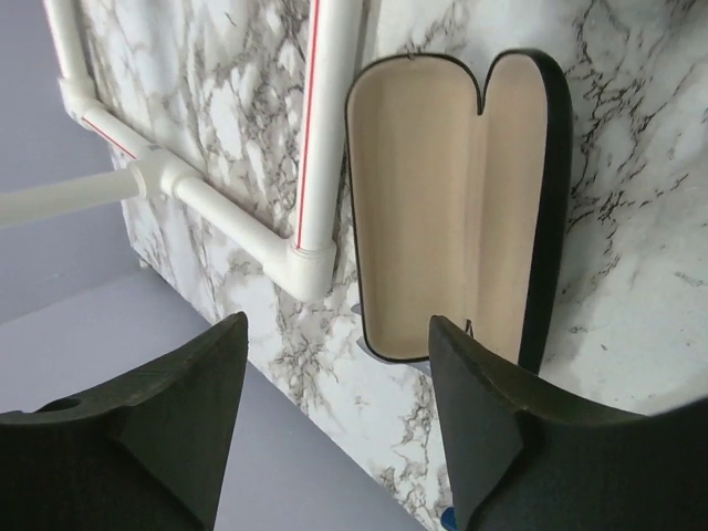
How far forward along the tool axis does the white pipe @ x=318, y=111 sit relative to the gripper's fingertips?
A: 21.8 centimetres
B: 13.1 centimetres
B
gripper pushed 4 centimetres where it points... still short of the black case @ x=443, y=199?
A: No
B: Yes
B
Does the direction the gripper faces take it within 2 centimetres of the black case @ x=443, y=199?
A: No
B: Yes
A
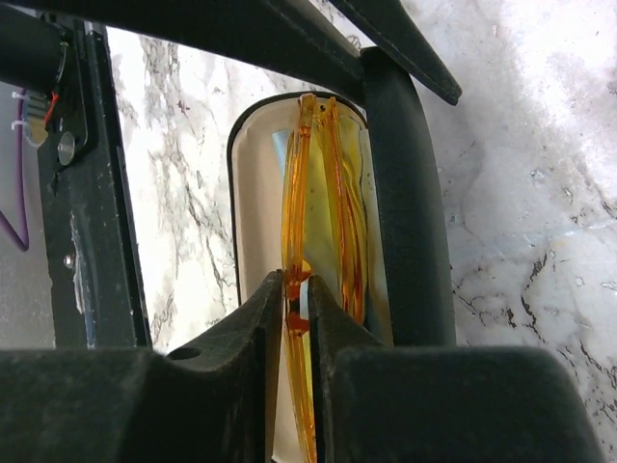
How far forward along the tool axis does the sunglasses @ x=333, y=212 sit relative to the gripper's fingertips?
A: 1.7 centimetres
B: 3.5 centimetres
A
Does the direction the gripper faces take it within 1 centimetre of the sunglasses @ x=333, y=212?
A: Yes
B: No
B
